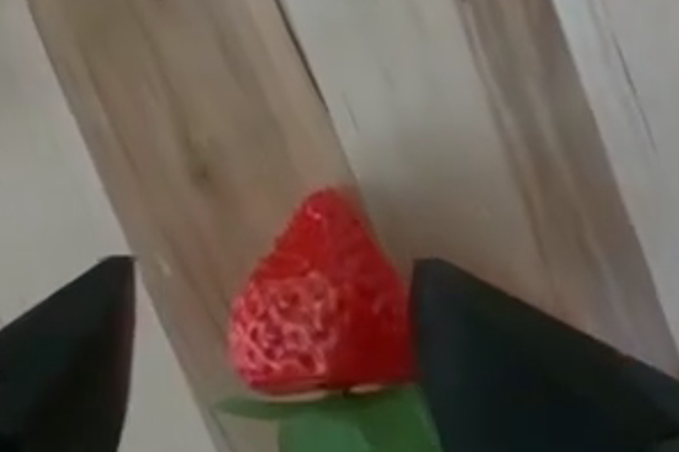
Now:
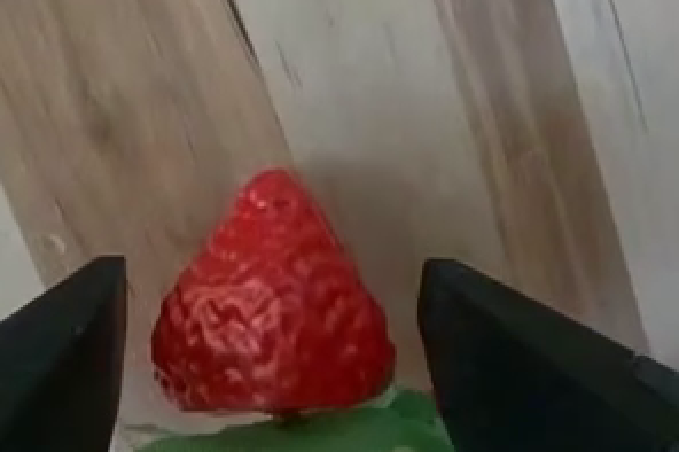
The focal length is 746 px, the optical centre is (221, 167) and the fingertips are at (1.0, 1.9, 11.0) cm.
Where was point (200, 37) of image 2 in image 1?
[280, 92]
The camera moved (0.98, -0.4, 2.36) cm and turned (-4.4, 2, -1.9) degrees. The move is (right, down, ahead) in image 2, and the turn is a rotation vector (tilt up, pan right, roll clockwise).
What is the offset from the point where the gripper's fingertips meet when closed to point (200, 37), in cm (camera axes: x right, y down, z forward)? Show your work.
Same point in image 1: (280, 92)
Lens distortion: small
With the camera's turn undone = (280, 92) rotated by (4.4, -2, 1.9) degrees = (258, 35)
Disparity in x = 258 - 200 = 58 px
Pixels from centre = 258 - 221 = 37 px
Depth = (focal length · move right - pixels from centre · move ahead) / disparity = (746 · 0.98 - 37 · 2.36) / 58 = (731.08 - 87.32) / 58 = 643.76 / 58 = 11.1 cm
Right of the camera = (x - centre x) · depth / focal length = (200 - 221) · 11.1 / 746 = -0.3 cm
Down from the camera = (y - centre y) · depth / focal length = (37 - 167) · 11.1 / 746 = -1.9 cm
Offset = (right, down, depth) - fingertips = (-0.3, -1.9, 11.1) - (1.0, 1.9, 11.0) = (-1.3, -3.8, 0.1) cm
Between the fingers? no
